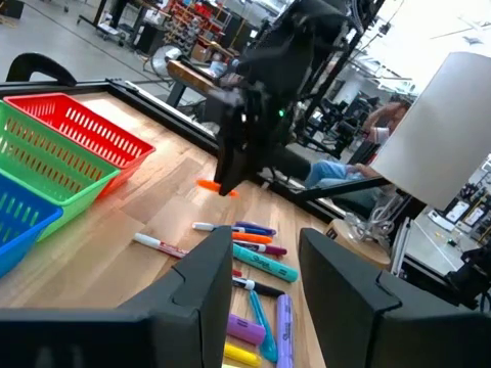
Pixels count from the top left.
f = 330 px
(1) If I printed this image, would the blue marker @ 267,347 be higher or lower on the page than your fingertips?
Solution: Lower
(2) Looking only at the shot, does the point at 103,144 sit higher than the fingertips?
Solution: Yes
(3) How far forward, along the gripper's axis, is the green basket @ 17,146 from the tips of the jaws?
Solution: 25.9 cm
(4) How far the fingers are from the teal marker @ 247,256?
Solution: 34.6 cm
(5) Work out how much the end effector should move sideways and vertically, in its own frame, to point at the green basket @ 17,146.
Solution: Left by 25.9 cm, then down by 2.7 cm
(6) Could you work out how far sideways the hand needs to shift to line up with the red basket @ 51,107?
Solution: Left by 26.8 cm
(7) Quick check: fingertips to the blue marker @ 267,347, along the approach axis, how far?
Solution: 15.7 cm
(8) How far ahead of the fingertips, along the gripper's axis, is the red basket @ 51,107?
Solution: 35.6 cm
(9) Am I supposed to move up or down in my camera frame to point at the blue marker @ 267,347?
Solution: Down
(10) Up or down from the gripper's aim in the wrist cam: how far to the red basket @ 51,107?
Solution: Up by 0.4 cm
